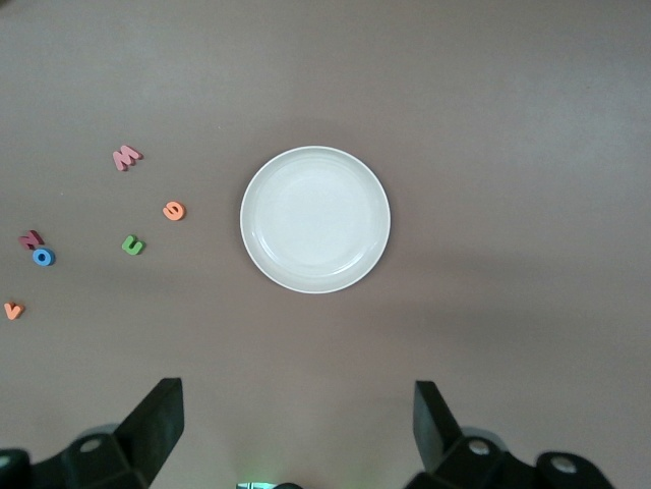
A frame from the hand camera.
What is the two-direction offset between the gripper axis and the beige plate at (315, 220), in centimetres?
0.2 cm left, then 5.1 cm up.
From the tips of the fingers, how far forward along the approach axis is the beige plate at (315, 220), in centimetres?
Roughly 38.4 cm.
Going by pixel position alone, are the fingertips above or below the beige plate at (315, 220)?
Below.
